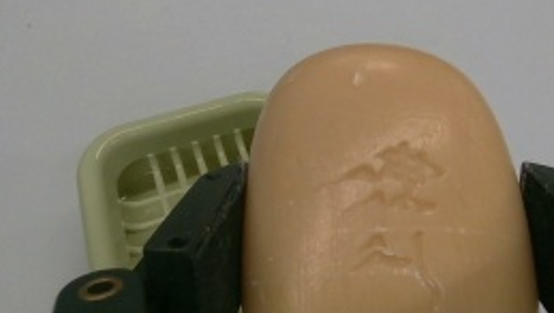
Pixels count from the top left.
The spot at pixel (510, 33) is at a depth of 254 mm.
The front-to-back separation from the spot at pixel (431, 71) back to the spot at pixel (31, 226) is 107 mm.
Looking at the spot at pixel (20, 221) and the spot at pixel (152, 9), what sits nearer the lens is the spot at pixel (20, 221).
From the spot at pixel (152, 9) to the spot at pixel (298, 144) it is 211 mm.
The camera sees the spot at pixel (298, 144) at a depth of 87 mm.
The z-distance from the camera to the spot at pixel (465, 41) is 250 mm.
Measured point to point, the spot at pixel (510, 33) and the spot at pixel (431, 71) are 200 mm apart.
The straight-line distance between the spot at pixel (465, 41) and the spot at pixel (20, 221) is 232 mm.
